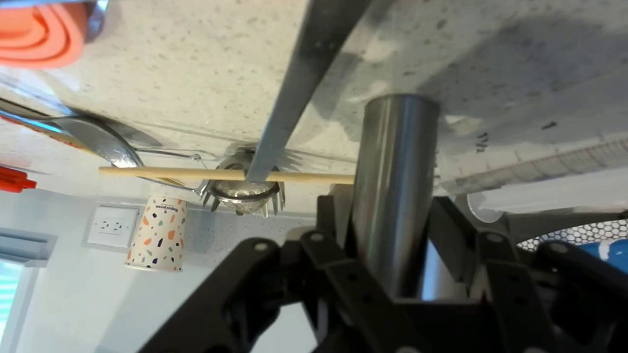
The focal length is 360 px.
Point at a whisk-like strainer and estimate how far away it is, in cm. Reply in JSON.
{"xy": [245, 189], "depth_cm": 23.0}
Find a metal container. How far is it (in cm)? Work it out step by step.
Position in the image: (400, 161)
Edges: (353, 191), (432, 199)
Size in the image = √((432 − 353)² + (199 − 191)²) = 79 px
Real size ≈ 3.2 cm
Distance = focal length × real size ÷ size in the image = 360 × 3.2 ÷ 79 = 14.6 cm
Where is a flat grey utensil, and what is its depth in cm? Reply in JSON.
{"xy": [303, 78], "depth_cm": 10.5}
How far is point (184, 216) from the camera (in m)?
0.585
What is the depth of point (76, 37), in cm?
11.3
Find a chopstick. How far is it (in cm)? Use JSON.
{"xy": [225, 174], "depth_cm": 21.2}
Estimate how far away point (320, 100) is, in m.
0.157
